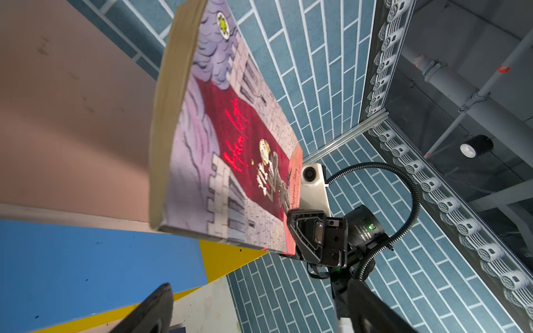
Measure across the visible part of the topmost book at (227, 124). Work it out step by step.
Physical size ≈ 12.7 cm
Edge pixels: (219, 241), (235, 22)
Size in pixels = √((235 − 219)² + (241 − 22)²) = 220 px
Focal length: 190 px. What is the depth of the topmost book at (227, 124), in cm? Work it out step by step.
Distance = focal length × physical size / size in pixels = 190 × 12.7 / 220 = 11.0 cm
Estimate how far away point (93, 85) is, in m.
0.149
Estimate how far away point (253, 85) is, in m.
0.147
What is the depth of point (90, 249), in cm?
32.5
